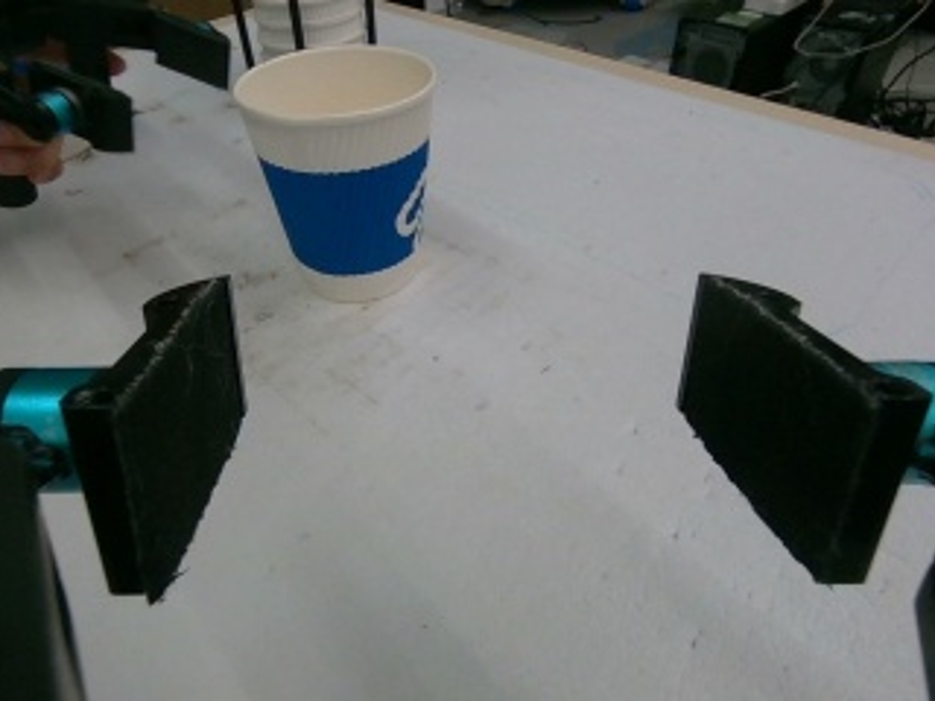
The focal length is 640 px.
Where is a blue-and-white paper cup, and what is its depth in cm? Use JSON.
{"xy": [311, 129], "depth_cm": 22.6}
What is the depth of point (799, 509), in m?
0.08
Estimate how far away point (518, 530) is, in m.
0.20
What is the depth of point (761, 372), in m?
0.09
